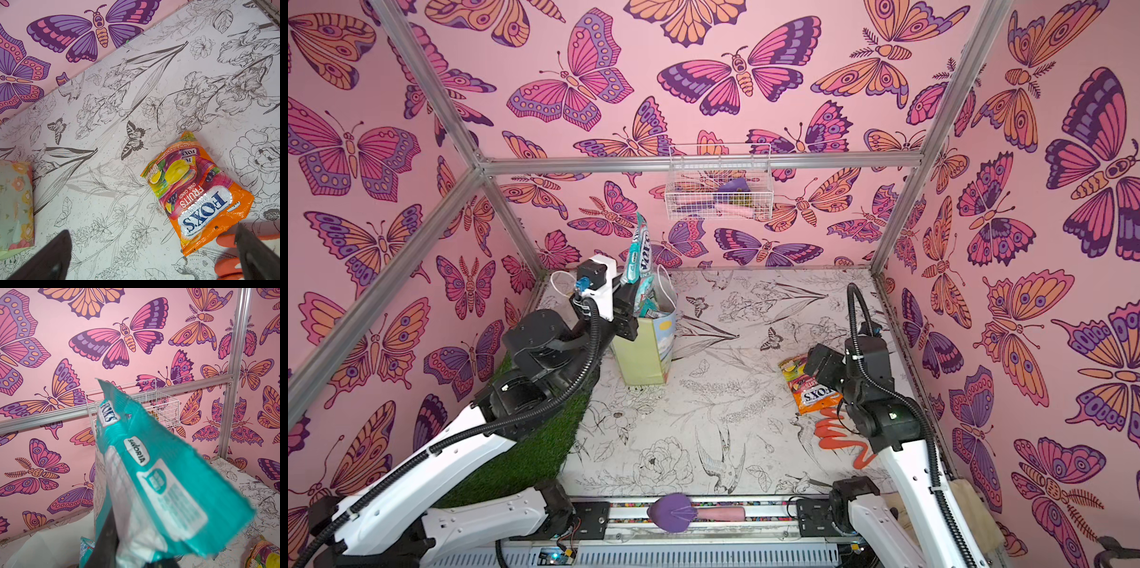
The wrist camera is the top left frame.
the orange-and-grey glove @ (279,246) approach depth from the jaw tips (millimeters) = 75
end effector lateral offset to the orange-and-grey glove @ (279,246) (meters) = right: 0.167
